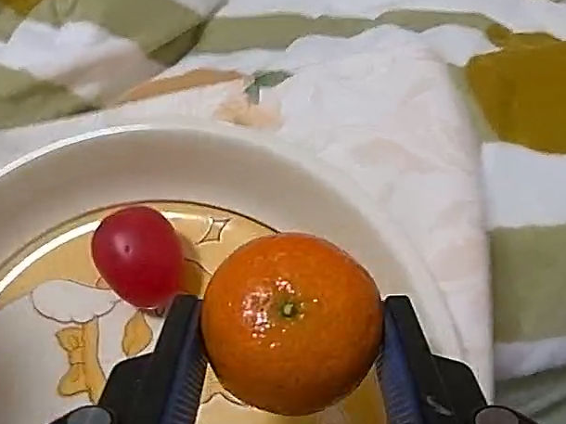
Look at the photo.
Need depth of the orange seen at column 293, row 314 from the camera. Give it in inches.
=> around 4.0 inches
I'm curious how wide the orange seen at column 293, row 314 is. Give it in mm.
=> around 35 millimetres
